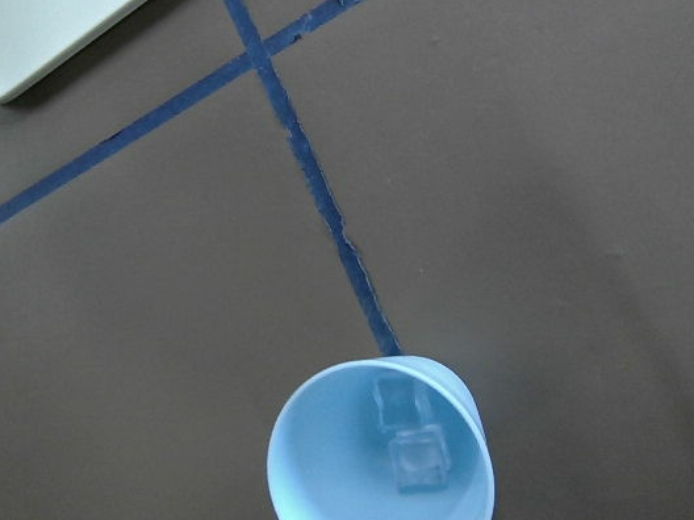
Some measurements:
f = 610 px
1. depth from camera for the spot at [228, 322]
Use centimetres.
31.2 cm.
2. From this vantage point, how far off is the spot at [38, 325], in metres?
0.345 m.
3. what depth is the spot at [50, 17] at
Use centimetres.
34.0 cm.
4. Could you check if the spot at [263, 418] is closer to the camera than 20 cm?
No.
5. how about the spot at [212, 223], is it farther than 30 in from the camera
No.
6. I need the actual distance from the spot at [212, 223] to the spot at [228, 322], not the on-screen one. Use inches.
2.0 in.
